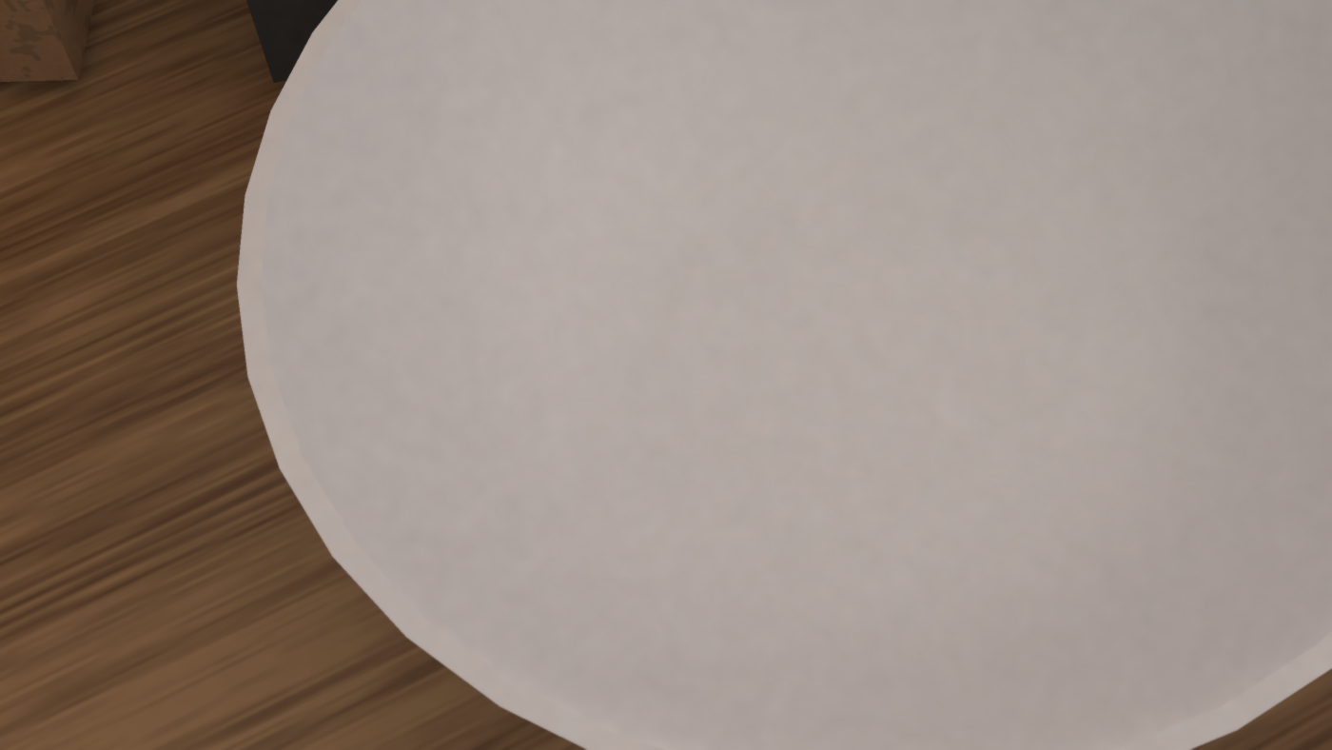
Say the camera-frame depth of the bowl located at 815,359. It's about 30.1 cm away.
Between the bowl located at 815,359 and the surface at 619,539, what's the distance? 4.0 cm or so.
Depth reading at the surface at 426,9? Approximately 29.6 cm.
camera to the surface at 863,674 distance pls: It's roughly 27.1 cm from the lens.
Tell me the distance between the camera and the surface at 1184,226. It's 30.2 cm away.
